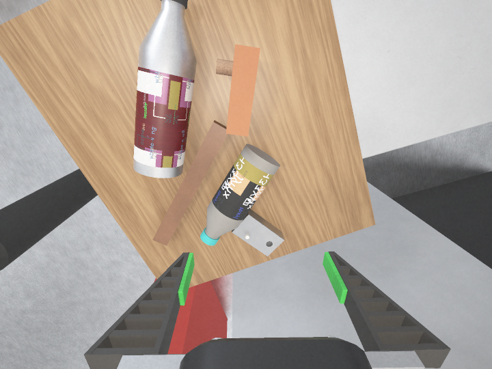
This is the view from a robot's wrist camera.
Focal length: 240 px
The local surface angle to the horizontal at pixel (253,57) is 0°.
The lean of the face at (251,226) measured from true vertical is 90°.
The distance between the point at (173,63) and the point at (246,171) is 157 mm.
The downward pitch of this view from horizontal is 68°.
